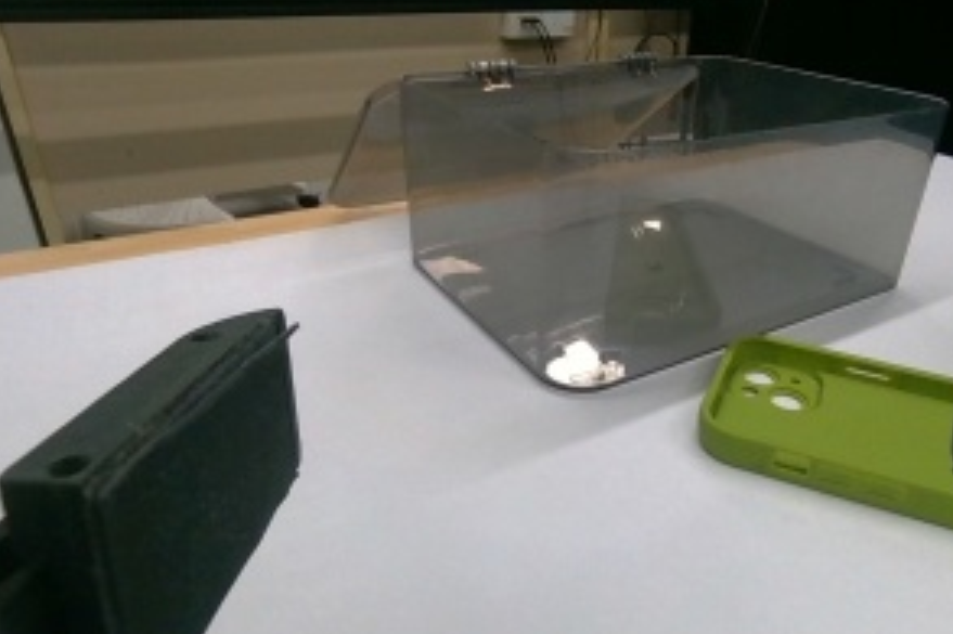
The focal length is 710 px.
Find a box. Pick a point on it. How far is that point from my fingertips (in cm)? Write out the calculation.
Where the fingertips would meet: pixel (608, 339), depth ~ 11.4 cm
Box: pixel (665, 203), depth ~ 26.0 cm
Forward = object depth - fingertip depth = 26.0 - 11.4 = 14.6 cm
Right of the fingertips ~ 3.3 cm
Down from the fingertips ~ -4.0 cm
Total distance = sqrt(forward**2 + right**2 + down**2) = sqrt(14.6**2 + 3.3**2 + (-4.0)**2) = 15.5 cm
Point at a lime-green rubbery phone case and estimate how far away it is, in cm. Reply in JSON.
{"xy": [821, 417], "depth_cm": 26.7}
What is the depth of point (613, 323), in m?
0.271
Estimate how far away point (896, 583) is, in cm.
20.0
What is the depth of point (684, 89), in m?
0.463
